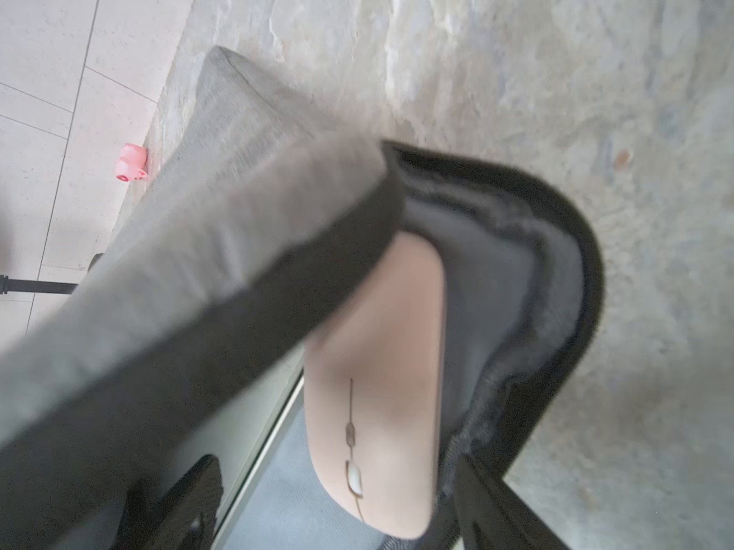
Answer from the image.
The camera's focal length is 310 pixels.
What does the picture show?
A pale pink computer mouse sits inside an open grey fabric case on a mottled stone-like surface, with a small pink object on the pale tiled area beyond.
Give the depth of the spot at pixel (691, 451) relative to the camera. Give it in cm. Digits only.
9.8
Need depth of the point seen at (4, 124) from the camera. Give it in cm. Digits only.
32.4
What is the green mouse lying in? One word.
Bag (though the mouse is pink, not green).
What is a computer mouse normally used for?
It is used to move the pointer and click on things on a computer.
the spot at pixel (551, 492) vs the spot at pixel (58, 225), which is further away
spot at pixel (58, 225)
